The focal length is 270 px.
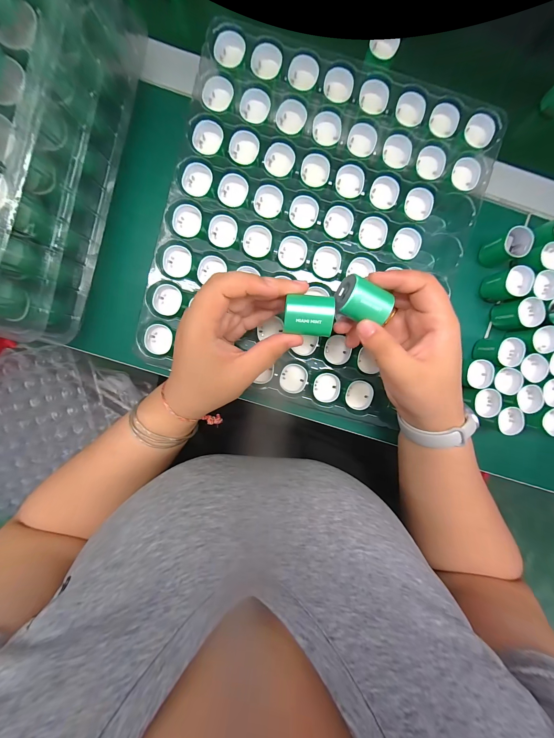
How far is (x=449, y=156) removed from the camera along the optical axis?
0.842 feet

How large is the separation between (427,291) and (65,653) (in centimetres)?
29.7

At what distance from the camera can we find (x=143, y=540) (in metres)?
0.178

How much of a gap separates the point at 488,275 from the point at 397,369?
0.213 m

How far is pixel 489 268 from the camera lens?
0.300m

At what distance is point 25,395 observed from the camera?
0.598 metres

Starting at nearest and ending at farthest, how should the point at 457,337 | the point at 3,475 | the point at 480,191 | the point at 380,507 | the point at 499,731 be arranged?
the point at 499,731 < the point at 457,337 < the point at 380,507 < the point at 480,191 < the point at 3,475

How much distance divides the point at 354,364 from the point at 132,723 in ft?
0.862

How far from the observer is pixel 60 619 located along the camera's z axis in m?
0.147

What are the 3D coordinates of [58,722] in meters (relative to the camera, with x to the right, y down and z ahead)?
(-0.091, 0.148, 0.113)

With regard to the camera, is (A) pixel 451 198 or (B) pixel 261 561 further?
(A) pixel 451 198

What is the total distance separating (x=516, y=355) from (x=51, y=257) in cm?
45.3

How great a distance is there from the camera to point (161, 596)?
0.503 ft

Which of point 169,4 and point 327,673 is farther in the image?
point 169,4

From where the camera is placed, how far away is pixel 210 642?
13.5cm

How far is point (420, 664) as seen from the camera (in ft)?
0.462

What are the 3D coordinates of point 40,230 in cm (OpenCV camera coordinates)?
(-19.9, -11.6, 22.6)

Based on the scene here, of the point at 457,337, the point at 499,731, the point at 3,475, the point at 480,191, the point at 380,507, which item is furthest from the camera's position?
the point at 3,475

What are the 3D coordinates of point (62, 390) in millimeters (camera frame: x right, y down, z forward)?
(-483, 48, 606)

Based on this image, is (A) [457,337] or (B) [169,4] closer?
(A) [457,337]

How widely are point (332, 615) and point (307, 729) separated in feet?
0.140

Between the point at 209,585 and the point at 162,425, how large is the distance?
132 millimetres

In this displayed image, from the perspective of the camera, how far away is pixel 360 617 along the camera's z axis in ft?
0.506
